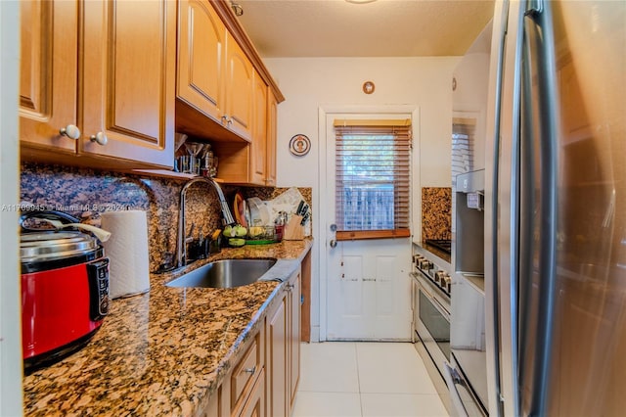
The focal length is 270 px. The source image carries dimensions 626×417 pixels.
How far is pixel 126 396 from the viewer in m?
0.45

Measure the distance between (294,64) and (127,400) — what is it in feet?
8.53

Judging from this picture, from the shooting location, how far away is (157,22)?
0.88 meters

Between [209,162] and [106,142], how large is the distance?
1.10m

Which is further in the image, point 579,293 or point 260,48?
point 260,48

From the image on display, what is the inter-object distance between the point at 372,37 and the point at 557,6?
1818 mm

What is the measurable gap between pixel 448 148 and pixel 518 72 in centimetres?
191

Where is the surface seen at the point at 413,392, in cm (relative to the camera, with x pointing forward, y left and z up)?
(178, -67, -122)

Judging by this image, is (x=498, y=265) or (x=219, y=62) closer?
(x=498, y=265)

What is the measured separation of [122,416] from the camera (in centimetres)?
41

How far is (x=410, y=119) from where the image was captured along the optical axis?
2.40 metres

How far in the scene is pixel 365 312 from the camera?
8.02 feet

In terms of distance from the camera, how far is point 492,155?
76 cm

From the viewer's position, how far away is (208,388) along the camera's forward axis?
1.62ft

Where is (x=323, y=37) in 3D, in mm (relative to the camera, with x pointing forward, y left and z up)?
(2125, -82, 1362)

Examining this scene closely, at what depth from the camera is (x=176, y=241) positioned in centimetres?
149

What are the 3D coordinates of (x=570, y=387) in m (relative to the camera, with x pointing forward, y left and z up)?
(0.54, -0.52, -0.36)

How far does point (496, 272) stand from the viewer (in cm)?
77

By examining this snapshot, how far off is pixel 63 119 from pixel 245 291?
2.37ft

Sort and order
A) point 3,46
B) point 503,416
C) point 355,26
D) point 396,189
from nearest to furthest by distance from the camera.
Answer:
point 3,46
point 503,416
point 355,26
point 396,189

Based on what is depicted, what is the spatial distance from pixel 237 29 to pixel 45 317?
1.52 m

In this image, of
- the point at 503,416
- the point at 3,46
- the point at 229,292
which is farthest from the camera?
the point at 229,292

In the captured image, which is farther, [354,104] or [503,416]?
[354,104]
